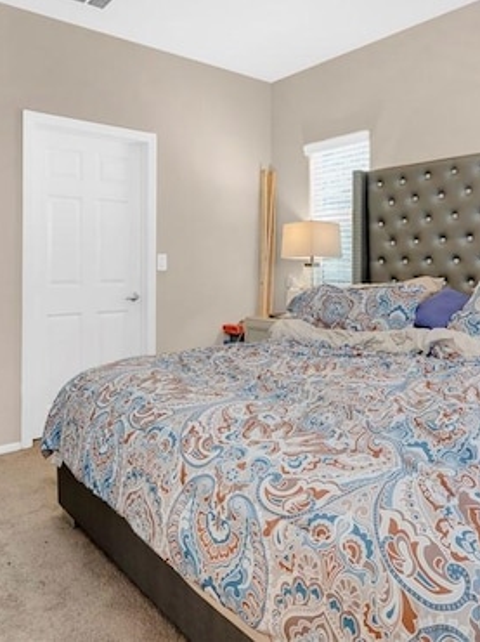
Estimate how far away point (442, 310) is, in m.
2.672
